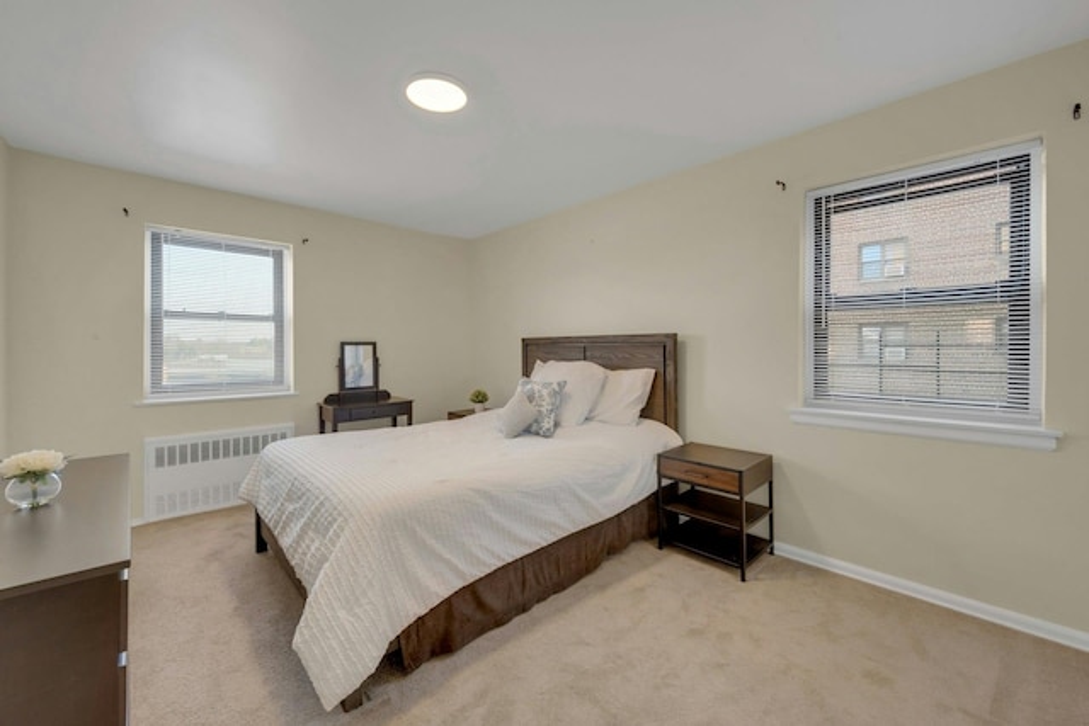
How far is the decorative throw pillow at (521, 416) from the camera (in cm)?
284.8
